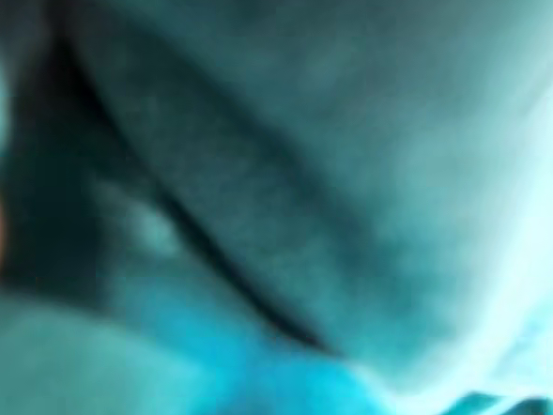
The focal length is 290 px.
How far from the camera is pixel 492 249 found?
0.065 meters

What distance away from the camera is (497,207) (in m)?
0.074

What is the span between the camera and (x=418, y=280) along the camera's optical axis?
106 mm

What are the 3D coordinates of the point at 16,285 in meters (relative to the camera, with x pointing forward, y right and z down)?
(0.067, -0.059, 0.018)

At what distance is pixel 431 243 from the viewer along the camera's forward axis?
68mm

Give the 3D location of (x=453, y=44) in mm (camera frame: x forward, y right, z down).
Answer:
(59, 35, -32)

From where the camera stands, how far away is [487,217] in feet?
0.237

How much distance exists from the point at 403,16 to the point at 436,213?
1.63 inches

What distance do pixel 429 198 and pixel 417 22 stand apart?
0.118ft

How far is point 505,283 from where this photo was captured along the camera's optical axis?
66 mm

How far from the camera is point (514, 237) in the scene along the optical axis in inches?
2.56

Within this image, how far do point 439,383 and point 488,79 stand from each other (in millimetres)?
71

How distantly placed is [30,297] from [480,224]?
0.352 ft

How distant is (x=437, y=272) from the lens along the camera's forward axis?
0.067 metres

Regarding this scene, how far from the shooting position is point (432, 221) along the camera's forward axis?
0.067 m

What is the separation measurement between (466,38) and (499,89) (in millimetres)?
34

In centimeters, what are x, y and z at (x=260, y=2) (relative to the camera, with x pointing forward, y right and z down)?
(8.5, -0.4, -5.7)

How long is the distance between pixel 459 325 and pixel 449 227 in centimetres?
2.4
